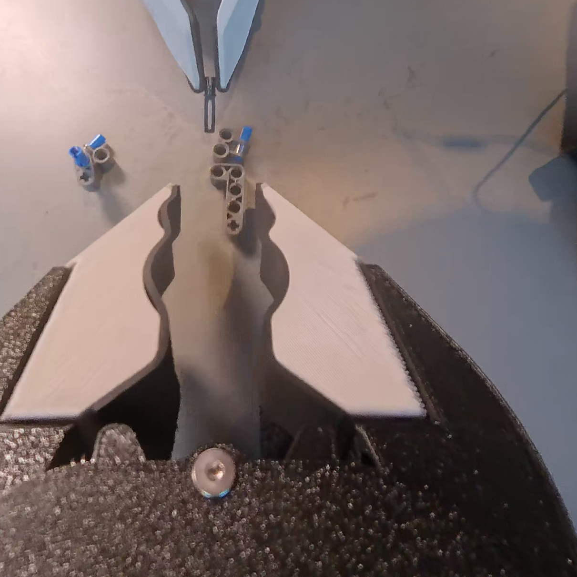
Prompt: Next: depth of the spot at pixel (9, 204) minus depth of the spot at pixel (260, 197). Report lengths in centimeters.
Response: Depth difference is 2.2 cm.

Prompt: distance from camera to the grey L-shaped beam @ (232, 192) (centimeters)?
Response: It's 16.3 cm away.

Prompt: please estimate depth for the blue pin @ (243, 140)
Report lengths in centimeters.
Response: Maybe 16.4 cm.

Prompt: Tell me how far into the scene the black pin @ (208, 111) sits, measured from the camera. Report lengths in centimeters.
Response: I'd say 15.9 cm.

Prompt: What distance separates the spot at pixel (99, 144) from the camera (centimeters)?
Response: 15.3 cm or so.

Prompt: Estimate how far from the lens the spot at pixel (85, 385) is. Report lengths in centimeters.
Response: 6.6 cm.

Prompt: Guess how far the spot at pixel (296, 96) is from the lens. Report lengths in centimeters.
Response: I'd estimate 17.6 cm.

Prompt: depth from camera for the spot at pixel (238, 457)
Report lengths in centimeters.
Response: 15.3 cm.

